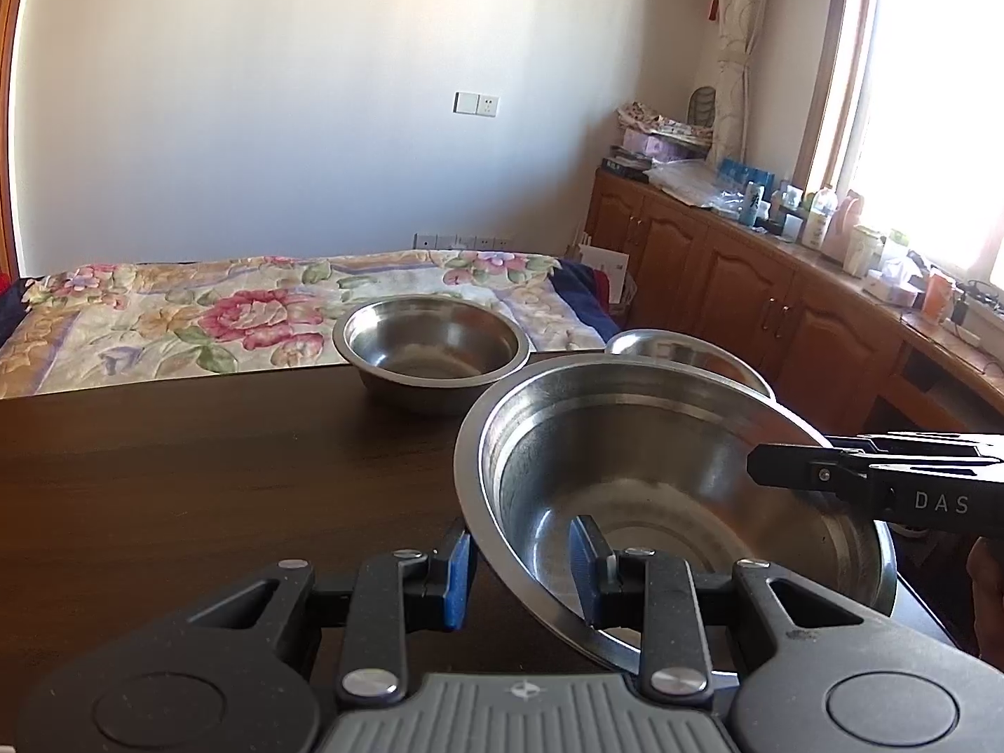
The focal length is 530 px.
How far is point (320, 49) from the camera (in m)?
1.397
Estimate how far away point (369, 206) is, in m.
1.816
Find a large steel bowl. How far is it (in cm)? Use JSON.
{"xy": [427, 354], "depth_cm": 37.2}
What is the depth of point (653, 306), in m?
1.828
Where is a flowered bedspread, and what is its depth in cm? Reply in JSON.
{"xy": [96, 325], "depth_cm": 76.4}
